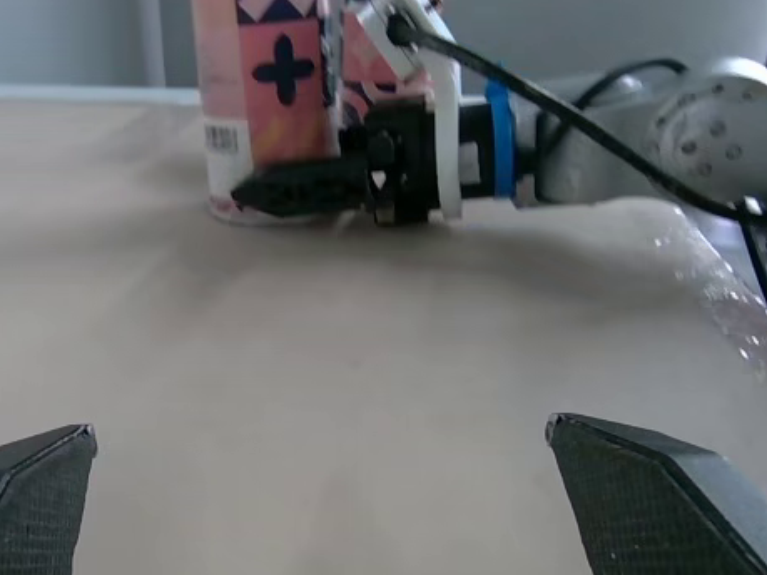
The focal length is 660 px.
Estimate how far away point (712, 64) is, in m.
0.285
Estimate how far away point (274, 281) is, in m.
0.307
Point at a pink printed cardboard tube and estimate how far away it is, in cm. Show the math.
Pixel: (263, 82)
Edge pixels: (203, 104), (330, 104)
Size in pixels = 330 - 203 = 127 px
Real size: about 6.7 cm
Depth = focal length * real size / size in pixels = 660 * 6.7 / 127 = 34.8 cm
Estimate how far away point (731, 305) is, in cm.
28.6
